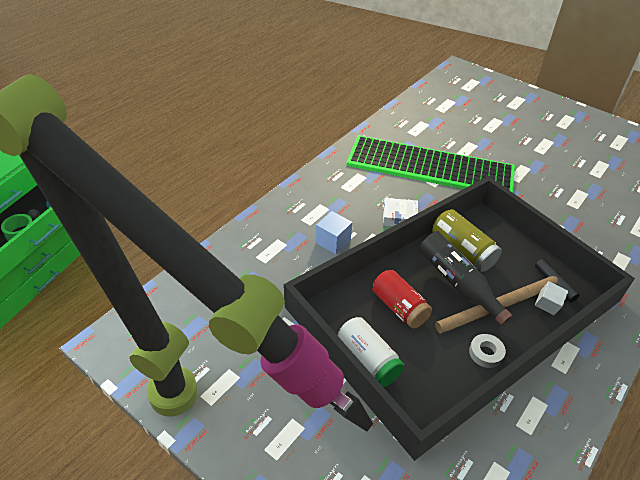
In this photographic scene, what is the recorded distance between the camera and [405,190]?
1455 mm

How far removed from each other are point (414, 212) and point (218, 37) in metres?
2.650

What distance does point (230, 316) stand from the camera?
0.647 meters

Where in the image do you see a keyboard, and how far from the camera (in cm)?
(427, 164), 150.5 cm

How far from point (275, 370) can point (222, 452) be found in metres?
0.353

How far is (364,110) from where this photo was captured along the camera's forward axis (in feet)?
9.900

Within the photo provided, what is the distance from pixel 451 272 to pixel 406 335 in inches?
6.34

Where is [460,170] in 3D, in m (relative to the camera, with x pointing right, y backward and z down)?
(0.370, -1.491, -0.183)

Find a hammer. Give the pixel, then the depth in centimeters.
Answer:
(511, 298), 118.2 centimeters

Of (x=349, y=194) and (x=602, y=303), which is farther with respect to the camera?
(x=349, y=194)

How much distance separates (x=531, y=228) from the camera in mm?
1324

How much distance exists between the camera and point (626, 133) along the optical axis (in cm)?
165.6

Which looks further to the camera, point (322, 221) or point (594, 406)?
point (322, 221)

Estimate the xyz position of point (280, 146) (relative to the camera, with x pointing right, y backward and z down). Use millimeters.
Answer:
(-194, -2779, -459)

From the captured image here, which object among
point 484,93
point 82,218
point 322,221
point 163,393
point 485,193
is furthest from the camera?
point 484,93

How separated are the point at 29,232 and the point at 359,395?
129.3 cm

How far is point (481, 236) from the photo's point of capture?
1.238 m

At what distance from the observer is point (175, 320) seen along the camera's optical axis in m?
1.156

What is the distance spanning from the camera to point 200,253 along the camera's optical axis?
2.183ft
